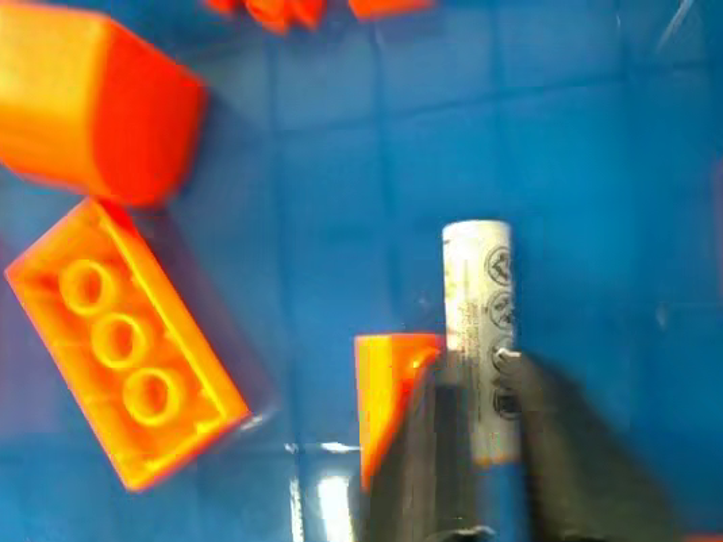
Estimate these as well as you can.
Q1. What's the physical length of the orange brick @ (153, 391)?
1: 5.8 inches
2: 2.6 inches
A1. 2

Q2. i need the depth for the orange brick @ (153, 391)
1: 5.2 inches
2: 11.4 inches
A2. 1

Q3. To grasp the orange brick @ (153, 391), what opening width is needed?
1: 2.2 inches
2: 3.7 inches
3: 1.4 inches
4: 6.0 inches
A3. 3

